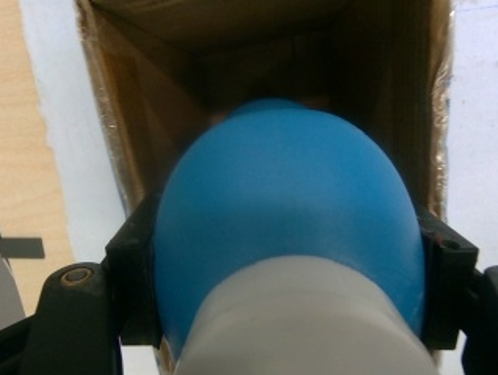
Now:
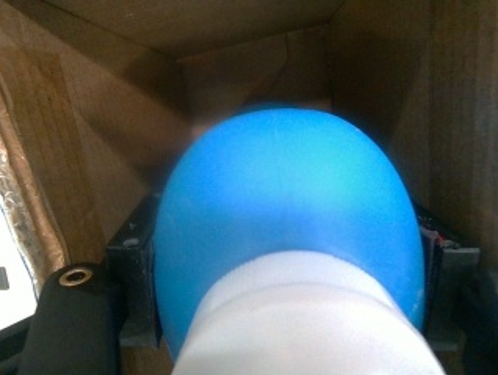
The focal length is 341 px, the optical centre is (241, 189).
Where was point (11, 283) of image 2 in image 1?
[47, 253]
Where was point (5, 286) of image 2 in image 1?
[41, 255]
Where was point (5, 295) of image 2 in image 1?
[41, 265]
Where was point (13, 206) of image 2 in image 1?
[116, 154]
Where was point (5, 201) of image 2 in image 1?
[112, 150]
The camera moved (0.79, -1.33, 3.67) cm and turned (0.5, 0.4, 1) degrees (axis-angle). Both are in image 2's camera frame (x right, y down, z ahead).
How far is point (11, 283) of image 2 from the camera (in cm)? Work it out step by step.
Match in image 1: (47, 253)
Lens distortion: small
Corrected for the turn = (47, 253) rotated by (-0.5, -0.4, -1) degrees = (45, 260)
Parallax in x = 45 − 11 = 34 px
Pixels from centre = 45 − 241 = -196 px
Depth = (focal length × move right − pixels from centre × move ahead) ÷ parallax = (341 × 0.79 − (-196) × 3.67) ÷ 34 = (269.39 − (-719.32)) ÷ 34 = 988.71 ÷ 34 = 29.1 cm
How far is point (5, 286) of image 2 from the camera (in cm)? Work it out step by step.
Match in image 1: (41, 255)
Lens distortion: small
Corrected for the turn = (41, 255) rotated by (-0.5, -0.4, -1) degrees = (39, 262)
Parallax in x = 39 − 5 = 34 px
Pixels from centre = 39 − 241 = -202 px
Depth = (focal length × move right − pixels from centre × move ahead) ÷ parallax = (341 × 0.79 − (-202) × 3.67) ÷ 34 = (269.39 − (-741.34)) ÷ 34 = 1010.73 ÷ 34 = 29.7 cm
